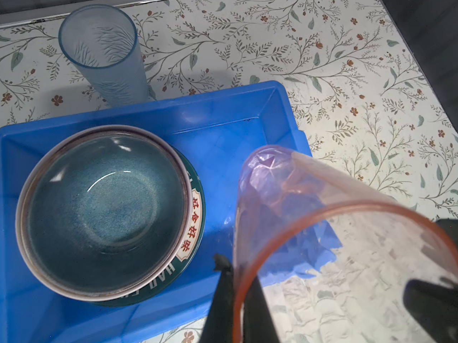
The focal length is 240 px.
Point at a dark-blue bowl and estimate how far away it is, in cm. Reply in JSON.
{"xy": [105, 207], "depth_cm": 27.6}
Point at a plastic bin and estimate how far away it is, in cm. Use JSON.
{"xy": [216, 125], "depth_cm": 41.4}
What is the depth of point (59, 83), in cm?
39.2
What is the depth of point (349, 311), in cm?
11.5
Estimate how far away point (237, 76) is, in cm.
45.5
